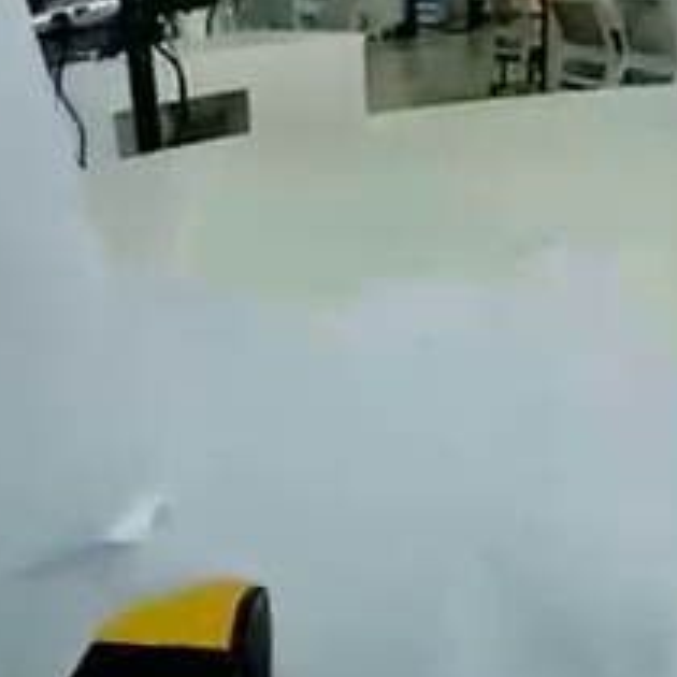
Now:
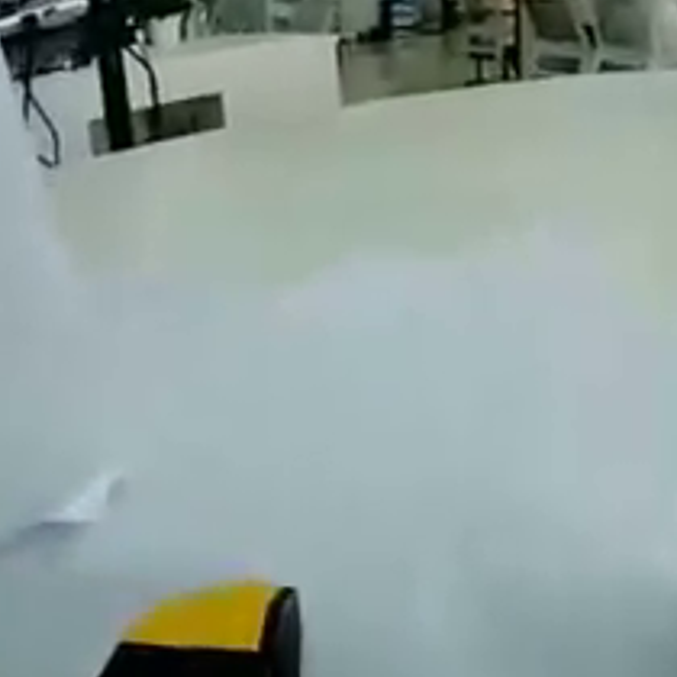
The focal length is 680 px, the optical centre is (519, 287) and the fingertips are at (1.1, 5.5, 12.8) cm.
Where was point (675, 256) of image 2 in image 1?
out of view
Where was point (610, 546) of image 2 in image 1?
[638, 573]
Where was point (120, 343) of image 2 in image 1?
[160, 357]
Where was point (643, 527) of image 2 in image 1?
[668, 554]
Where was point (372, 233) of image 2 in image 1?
[412, 251]
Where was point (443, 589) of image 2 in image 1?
[468, 611]
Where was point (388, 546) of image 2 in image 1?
[423, 568]
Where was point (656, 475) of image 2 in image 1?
out of view
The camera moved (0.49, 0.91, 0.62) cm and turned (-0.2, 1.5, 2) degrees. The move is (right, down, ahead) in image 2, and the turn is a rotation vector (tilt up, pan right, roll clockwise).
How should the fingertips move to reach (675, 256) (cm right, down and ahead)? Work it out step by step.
Match in image 1: out of view, so can't triangulate
Depth ~ 28.3 cm
Right of the camera = (x - centre x) * depth / focal length = (675 - 519) * 28.3 / 680 = 6.5 cm
Down from the camera = (y - centre y) * depth / focal length = (256 - 287) * 28.3 / 680 = -1.3 cm
From the fingertips = (right, down, depth) - fingertips = (6.5, -1.3, 28.3) - (1.1, 5.5, 12.8) = (5.4, -6.8, 15.5) cm
Is that point where the fingertips would close? no
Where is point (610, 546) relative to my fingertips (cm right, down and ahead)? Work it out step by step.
Match in image 1: (638, 573)
Lens distortion: too large to triangulate
Depth ~ 13.6 cm
Right of the camera ~ 1.9 cm
Down from the camera ~ 5.5 cm
From the fingertips = (right, down, depth) - fingertips = (1.9, 5.5, 13.6) - (1.1, 5.5, 12.8) = (0.8, 0.0, 0.8) cm
Is that point where the fingertips would close? maybe
